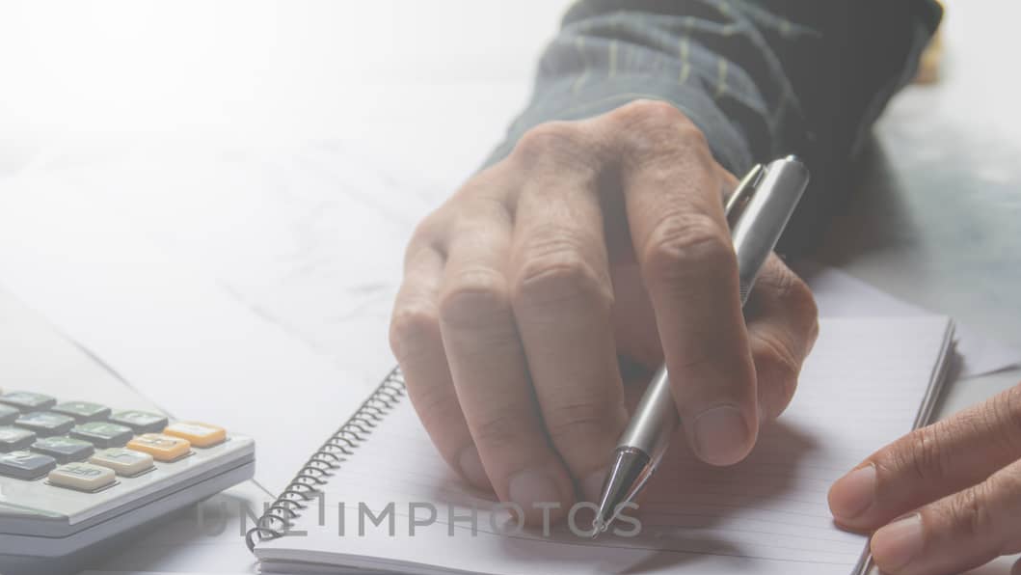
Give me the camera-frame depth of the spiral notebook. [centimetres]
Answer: about 47.8 cm
